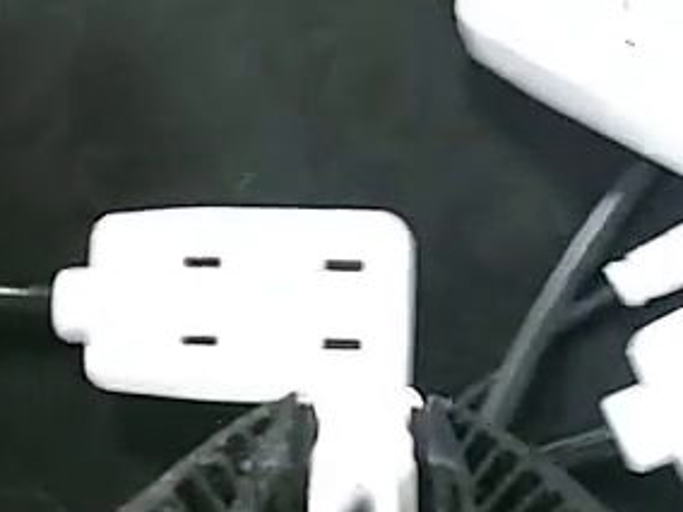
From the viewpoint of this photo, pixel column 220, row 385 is 0.165 m away.
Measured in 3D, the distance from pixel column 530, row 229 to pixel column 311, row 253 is 0.040 m.
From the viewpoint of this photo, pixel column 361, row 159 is 0.187 m away.
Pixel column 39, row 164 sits 0.196 m from the camera.
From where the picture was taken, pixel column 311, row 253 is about 0.164 m away.
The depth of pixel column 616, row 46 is 0.164 m.
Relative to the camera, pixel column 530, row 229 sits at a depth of 0.181 m.
